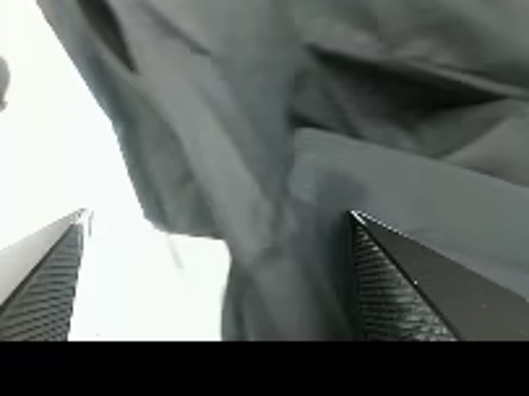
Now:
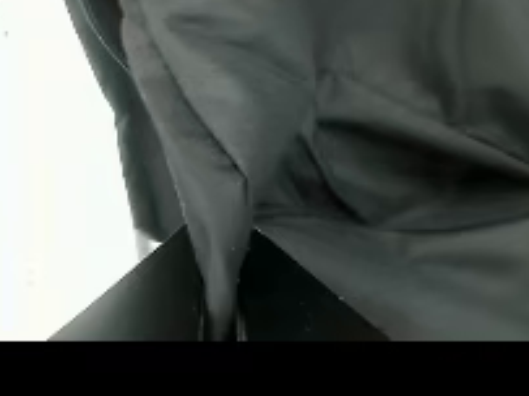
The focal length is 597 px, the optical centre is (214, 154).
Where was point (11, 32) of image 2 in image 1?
[28, 125]
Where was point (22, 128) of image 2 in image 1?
[53, 205]
